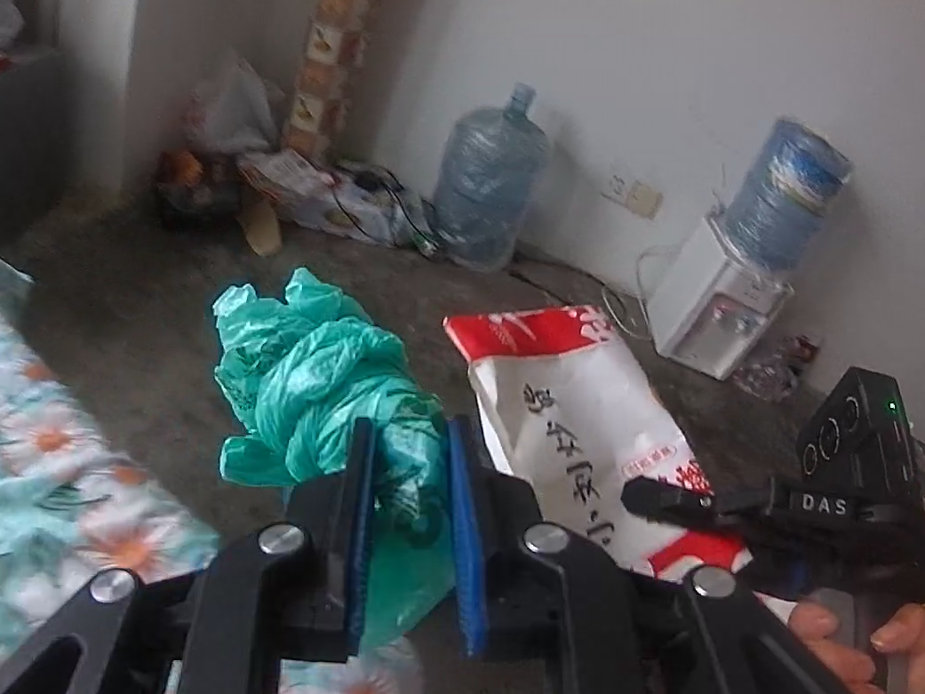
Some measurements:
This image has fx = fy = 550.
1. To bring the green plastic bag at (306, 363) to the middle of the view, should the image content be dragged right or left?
right
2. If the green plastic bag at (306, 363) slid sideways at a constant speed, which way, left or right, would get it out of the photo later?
right
